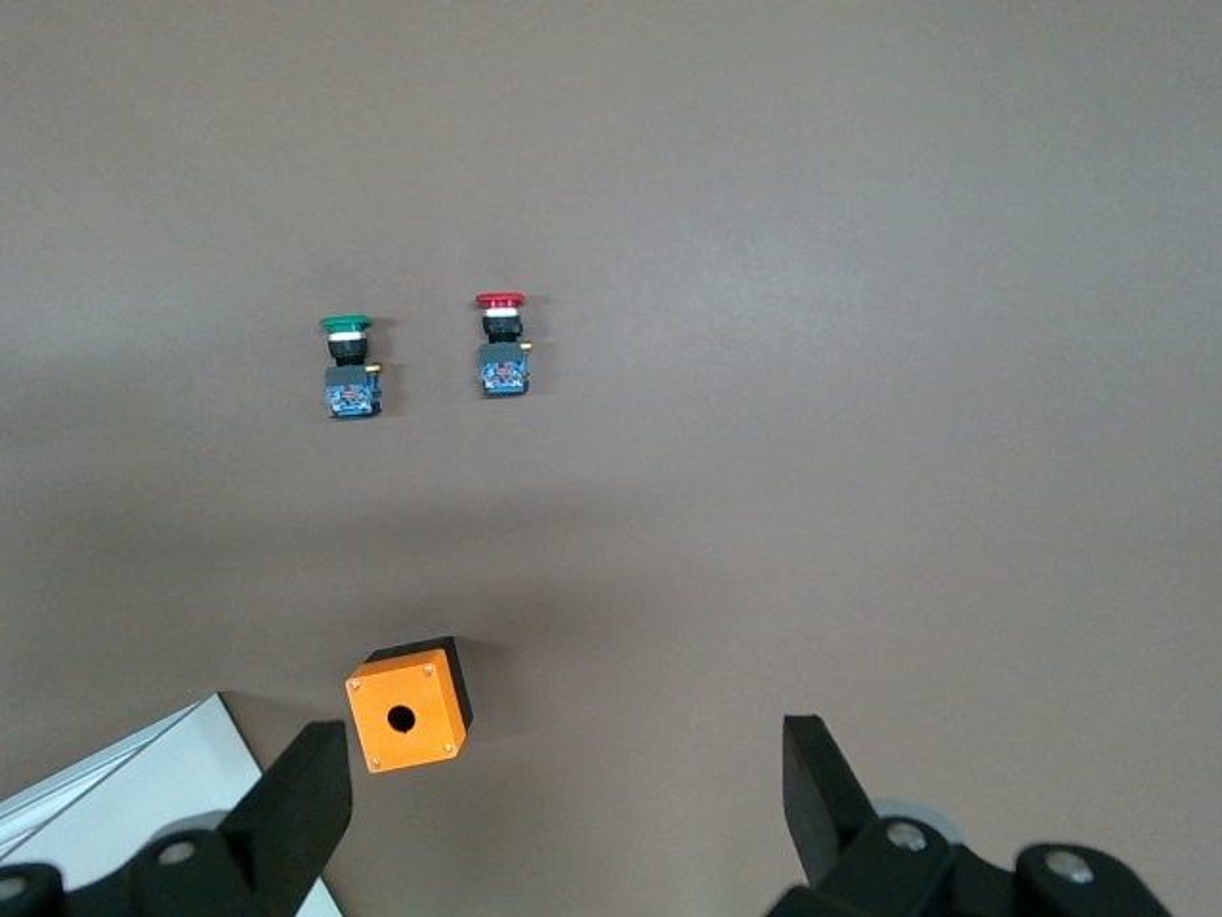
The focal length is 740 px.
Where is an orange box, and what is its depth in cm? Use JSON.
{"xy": [409, 698], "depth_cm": 56.7}
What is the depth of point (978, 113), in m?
0.569
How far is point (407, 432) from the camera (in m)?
0.606
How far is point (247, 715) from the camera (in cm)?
63.4
